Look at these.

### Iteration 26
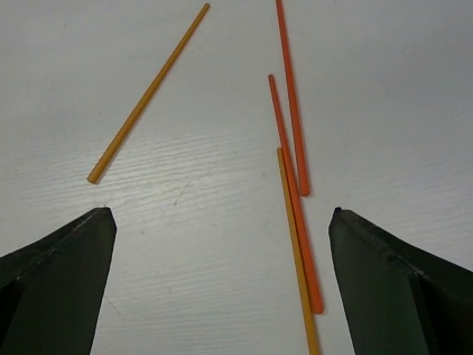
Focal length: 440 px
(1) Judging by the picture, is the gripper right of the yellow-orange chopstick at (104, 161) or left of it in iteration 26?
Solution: right

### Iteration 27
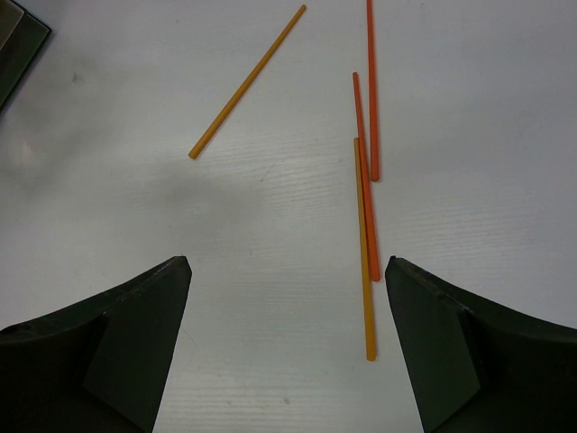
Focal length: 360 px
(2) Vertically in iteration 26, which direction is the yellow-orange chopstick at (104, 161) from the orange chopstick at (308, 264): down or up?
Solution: up
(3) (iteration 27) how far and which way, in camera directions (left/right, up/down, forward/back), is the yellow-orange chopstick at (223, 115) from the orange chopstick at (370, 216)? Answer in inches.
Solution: 5.2 inches to the left / 3.9 inches up / 2.1 inches forward
